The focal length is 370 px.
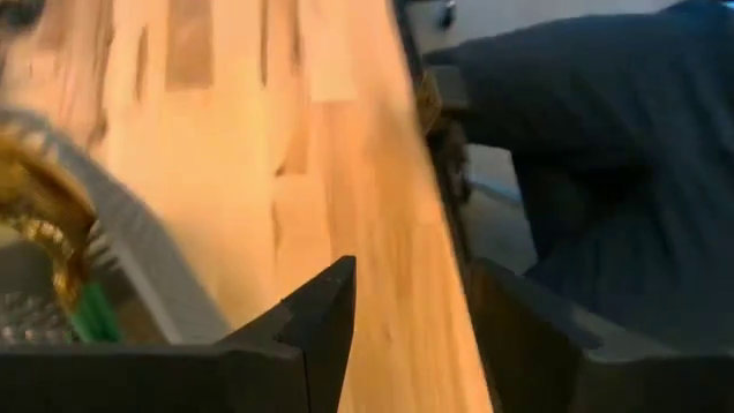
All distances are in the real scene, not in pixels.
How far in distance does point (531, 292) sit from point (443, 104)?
24.3 cm

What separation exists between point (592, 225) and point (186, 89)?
0.49m

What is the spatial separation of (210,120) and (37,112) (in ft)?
0.47

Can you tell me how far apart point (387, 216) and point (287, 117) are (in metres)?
0.13

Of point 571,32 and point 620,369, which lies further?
point 571,32

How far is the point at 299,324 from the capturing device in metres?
0.06

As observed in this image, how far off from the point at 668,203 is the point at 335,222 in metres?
0.40

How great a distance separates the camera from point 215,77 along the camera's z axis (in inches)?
13.95

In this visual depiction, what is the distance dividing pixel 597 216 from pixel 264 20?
46.0cm

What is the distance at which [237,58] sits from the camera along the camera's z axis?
1.200 feet

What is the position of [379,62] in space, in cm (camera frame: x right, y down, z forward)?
(1.2, -14.5, 37.8)

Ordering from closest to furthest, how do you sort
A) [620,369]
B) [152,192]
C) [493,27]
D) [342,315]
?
[620,369] < [342,315] < [152,192] < [493,27]

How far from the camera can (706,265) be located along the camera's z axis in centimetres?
40.1

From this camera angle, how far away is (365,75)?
14.61 inches

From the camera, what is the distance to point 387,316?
0.28 meters

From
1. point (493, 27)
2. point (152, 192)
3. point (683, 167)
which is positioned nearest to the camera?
point (152, 192)

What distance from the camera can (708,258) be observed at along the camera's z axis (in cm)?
40.2

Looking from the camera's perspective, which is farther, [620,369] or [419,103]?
[419,103]

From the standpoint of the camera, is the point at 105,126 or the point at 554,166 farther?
the point at 554,166

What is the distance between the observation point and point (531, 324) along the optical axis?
6.9 centimetres

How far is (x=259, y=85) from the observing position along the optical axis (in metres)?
0.35

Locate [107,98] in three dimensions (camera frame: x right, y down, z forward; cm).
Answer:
(-23.3, -9.7, 33.5)

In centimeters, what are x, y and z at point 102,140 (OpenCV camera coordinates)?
(-22.6, -5.7, 31.9)
